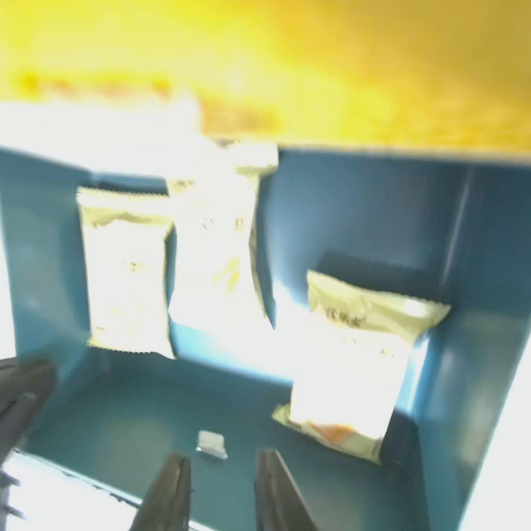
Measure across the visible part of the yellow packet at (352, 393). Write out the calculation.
Actual span ≈ 8.6 cm
Edges: (338, 450), (378, 291)
Apparent span = √((378 - 338)² + (450 - 291)²) = 164 px
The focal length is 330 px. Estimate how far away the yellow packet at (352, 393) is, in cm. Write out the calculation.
Depth = focal length · actual span / apparent span = 330 · 8.6 / 164 = 17.3 cm
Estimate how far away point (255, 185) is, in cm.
17.8
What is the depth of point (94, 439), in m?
0.19
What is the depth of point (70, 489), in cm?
30.0
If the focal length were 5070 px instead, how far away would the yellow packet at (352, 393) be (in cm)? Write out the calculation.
Depth = focal length · actual span / apparent span = 5070 · 8.6 / 164 = 265.9 cm
